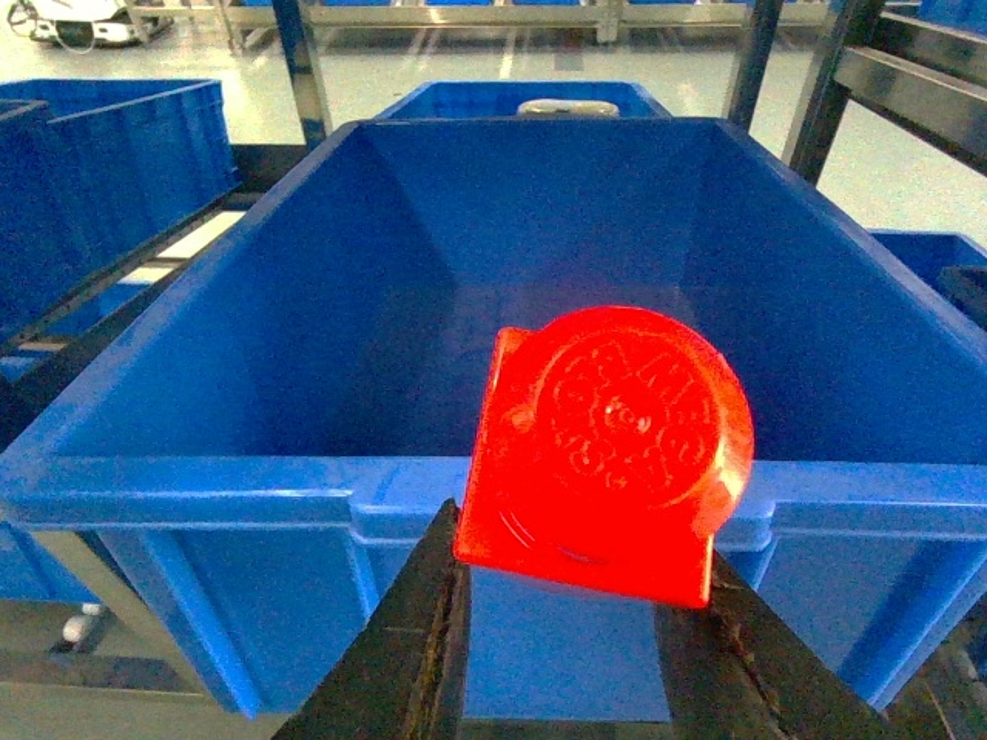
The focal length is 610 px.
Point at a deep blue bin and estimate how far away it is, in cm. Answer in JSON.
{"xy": [299, 504], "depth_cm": 17.9}
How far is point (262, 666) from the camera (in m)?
0.25
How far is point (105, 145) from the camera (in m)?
0.71
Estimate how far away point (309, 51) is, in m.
0.90
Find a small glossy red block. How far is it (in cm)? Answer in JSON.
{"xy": [614, 450], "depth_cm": 6.8}
